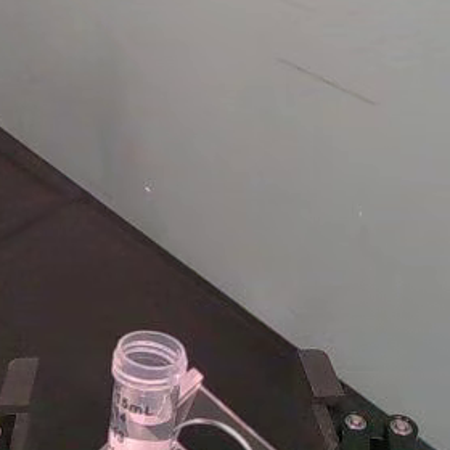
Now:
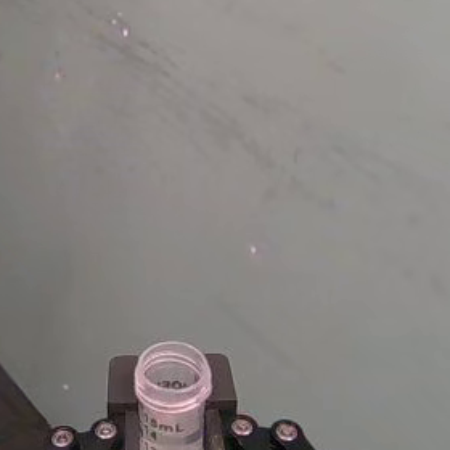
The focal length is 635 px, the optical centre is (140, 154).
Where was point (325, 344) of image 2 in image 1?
[413, 69]
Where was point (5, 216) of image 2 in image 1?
[41, 31]
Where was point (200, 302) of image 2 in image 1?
[262, 62]
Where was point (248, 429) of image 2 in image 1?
on the gripper
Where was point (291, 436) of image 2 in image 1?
on the gripper
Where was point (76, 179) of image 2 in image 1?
out of view
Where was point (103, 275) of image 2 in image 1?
[154, 63]
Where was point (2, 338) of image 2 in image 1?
[73, 157]
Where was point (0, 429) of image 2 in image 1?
[38, 210]
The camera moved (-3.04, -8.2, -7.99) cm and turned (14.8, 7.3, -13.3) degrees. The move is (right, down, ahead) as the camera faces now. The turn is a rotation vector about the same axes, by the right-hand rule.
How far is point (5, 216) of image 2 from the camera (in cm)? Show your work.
In image 1: (41, 31)
Lens distortion: small
With the camera's turn undone = (41, 31) rotated by (-14.8, -7.3, 13.3) degrees = (-28, 165)
Shift in y = 165 - 216 = -51 px
Pixels from centre = 165 - 154 = 11 px
Depth = (focal length * move down - pixels from centre * move ahead) / shift = (635 * (-8.2) - 11 * (-7.99)) / (-51) = (-5207 - (-87.89)) / (-51) = -5119.11 / (-51) = 100.4 cm
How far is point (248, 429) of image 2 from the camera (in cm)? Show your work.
In image 1: it moves with the camera, so can't triangulate
Estimated depth ≈ 13.6 cm
